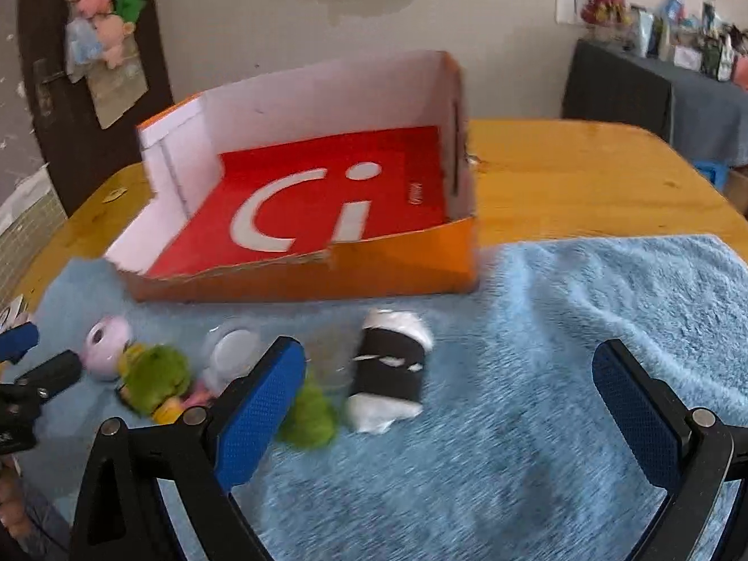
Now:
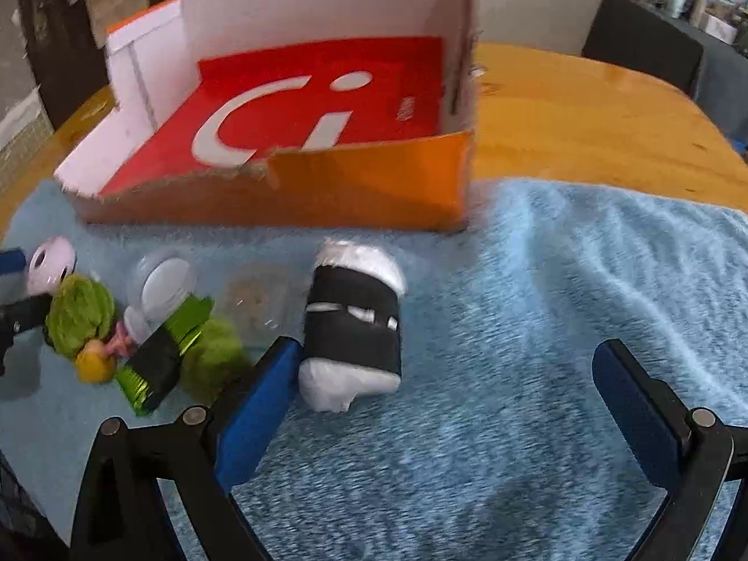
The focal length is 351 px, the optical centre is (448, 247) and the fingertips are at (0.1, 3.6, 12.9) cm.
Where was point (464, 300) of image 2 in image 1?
[484, 339]
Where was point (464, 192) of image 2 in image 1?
[474, 261]
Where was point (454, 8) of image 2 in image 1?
[445, 101]
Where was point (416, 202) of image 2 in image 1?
[438, 272]
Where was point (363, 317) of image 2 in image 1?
[392, 363]
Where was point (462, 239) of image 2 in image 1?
[476, 296]
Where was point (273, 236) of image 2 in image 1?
[323, 307]
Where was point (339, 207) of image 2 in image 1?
[377, 281]
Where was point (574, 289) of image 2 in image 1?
[567, 321]
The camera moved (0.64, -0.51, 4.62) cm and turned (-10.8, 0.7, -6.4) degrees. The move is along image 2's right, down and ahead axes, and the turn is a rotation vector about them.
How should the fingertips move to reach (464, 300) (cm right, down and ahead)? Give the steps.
Match in image 1: (484, 339)
Lens distortion: too large to triangulate
Depth by eye ≈ 13.5 cm
Right of the camera = (x - centre x) × depth / focal length = (464 - 448) × 13.5 / 351 = 0.6 cm
Down from the camera = (y - centre y) × depth / focal length = (300 - 247) × 13.5 / 351 = 2.0 cm
From the fingertips = (right, down, depth) - fingertips = (0.6, 2.0, 13.5) - (0.1, 3.6, 12.9) = (0.5, -1.6, 0.6) cm
Would closing now pinch that exact spot? maybe
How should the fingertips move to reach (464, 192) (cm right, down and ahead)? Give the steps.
Match in image 1: (474, 261)
Lens distortion: small
Without the rotation = (474, 261) rotated by (10.8, -0.7, 6.4) degrees = (472, 197)
Parallax in x = 472 - 464 = 8 px, too small to triangulate
Depth by eye ≈ 14.1 cm
Right of the camera = (x - centre x) × depth / focal length = (464 - 448) × 14.1 / 351 = 0.6 cm
Down from the camera = (y - centre y) × depth / focal length = (192 - 247) × 14.1 / 351 = -2.2 cm
From the fingertips = (right, down, depth) - fingertips = (0.6, -2.2, 14.1) - (0.1, 3.6, 12.9) = (0.5, -5.8, 1.2) cm
Would closing now pinch that exact spot? no
